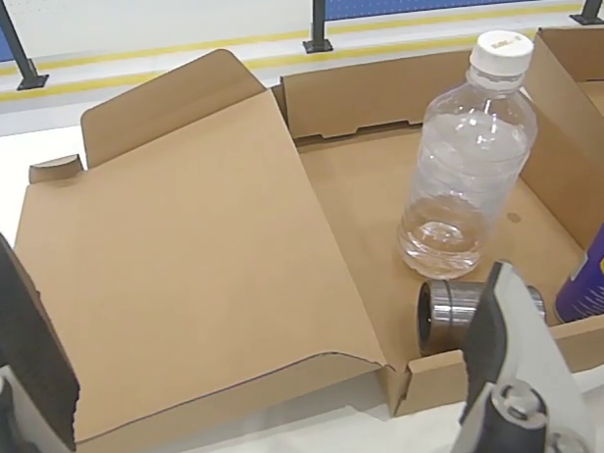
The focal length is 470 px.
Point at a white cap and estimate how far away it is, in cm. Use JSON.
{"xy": [502, 52], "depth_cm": 24.6}
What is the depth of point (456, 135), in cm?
27.9
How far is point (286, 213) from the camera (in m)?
0.349
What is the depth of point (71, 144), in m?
0.528
